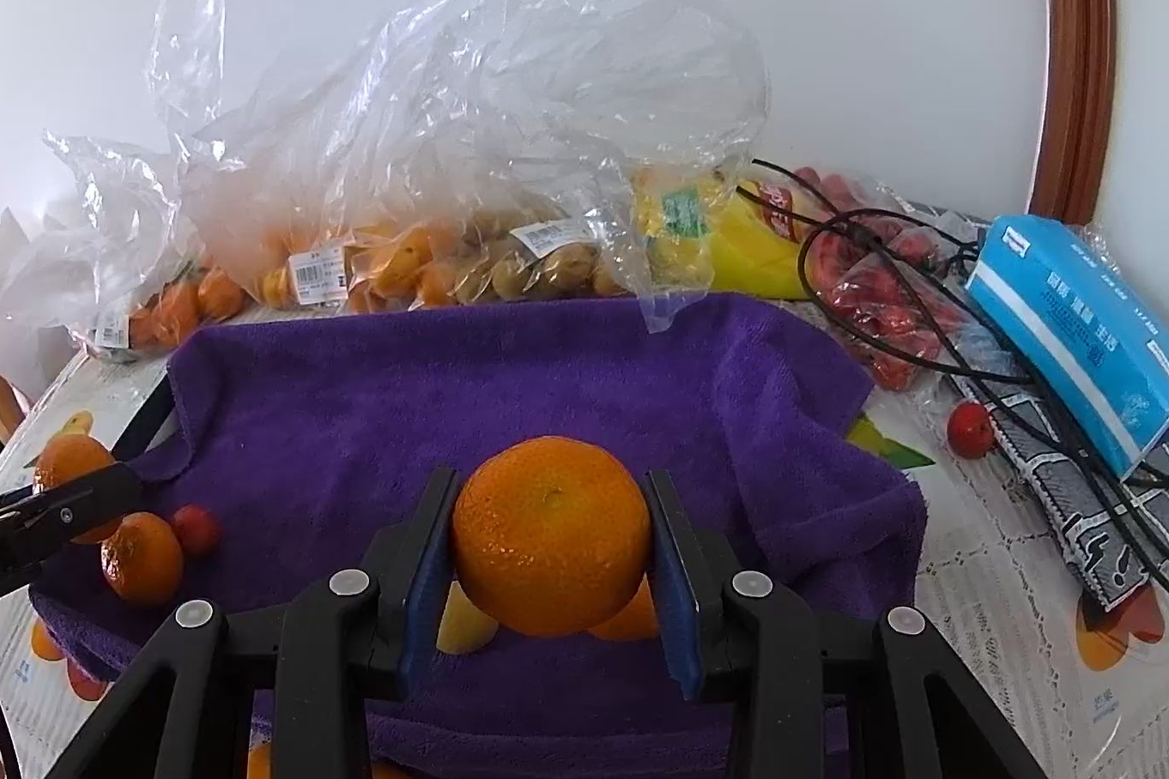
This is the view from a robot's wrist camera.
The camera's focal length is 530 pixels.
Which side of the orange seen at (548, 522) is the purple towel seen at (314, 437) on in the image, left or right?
left
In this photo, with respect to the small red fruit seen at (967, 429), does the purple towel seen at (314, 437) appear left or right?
left
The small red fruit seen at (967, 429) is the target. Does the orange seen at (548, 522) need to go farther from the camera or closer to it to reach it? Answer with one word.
farther
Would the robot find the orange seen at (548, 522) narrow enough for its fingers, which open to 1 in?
nope
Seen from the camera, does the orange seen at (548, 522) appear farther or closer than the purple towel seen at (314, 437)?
closer
